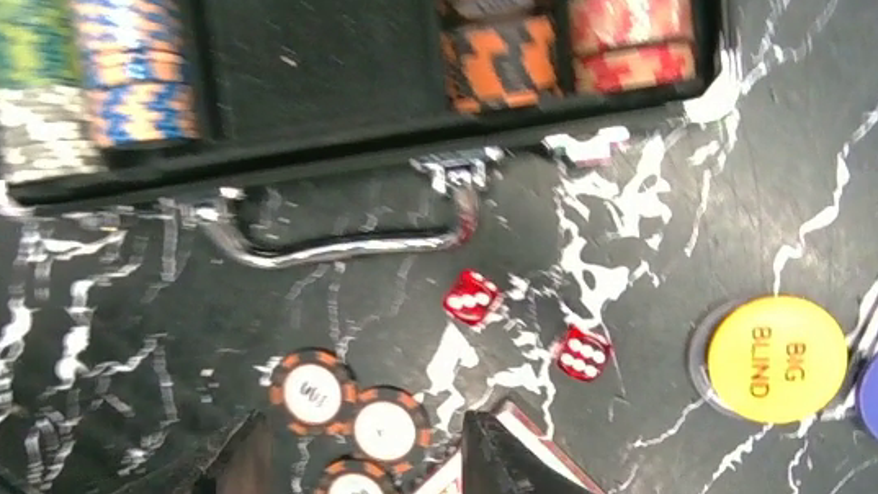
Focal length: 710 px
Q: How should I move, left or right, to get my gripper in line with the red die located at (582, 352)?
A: right
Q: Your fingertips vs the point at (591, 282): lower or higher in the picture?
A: lower
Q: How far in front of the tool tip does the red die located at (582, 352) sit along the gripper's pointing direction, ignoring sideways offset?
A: approx. 0.102 metres
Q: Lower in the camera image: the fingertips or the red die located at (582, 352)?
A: the fingertips
